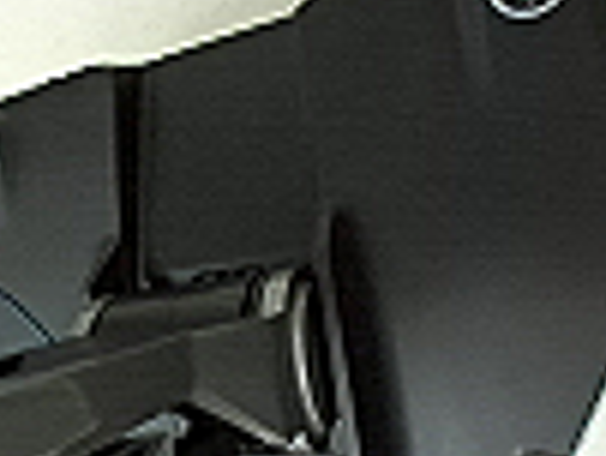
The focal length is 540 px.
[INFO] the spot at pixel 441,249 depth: 39.6 centimetres
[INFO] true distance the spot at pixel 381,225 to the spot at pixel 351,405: 13.0 centimetres
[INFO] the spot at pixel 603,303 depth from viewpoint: 36.8 centimetres
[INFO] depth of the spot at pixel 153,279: 49.5 centimetres
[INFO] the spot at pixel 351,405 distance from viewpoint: 36.4 centimetres
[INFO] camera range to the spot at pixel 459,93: 40.8 centimetres
